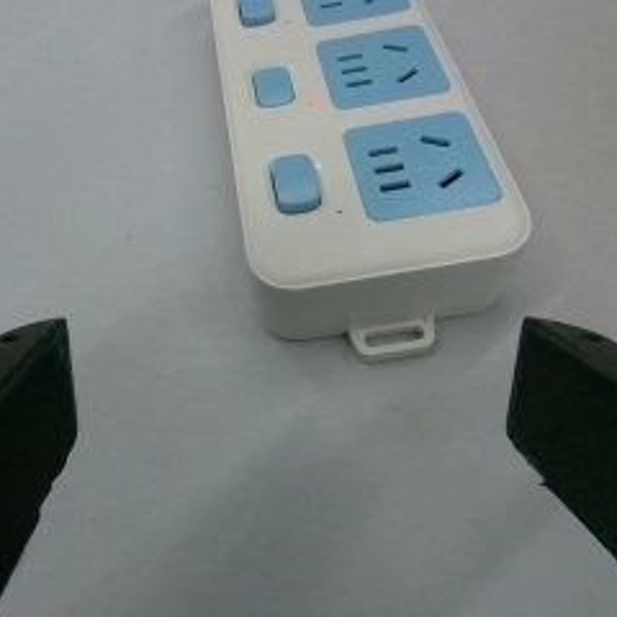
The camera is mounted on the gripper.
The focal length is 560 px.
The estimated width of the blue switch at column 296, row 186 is 11mm.
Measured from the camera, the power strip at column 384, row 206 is 142mm away.
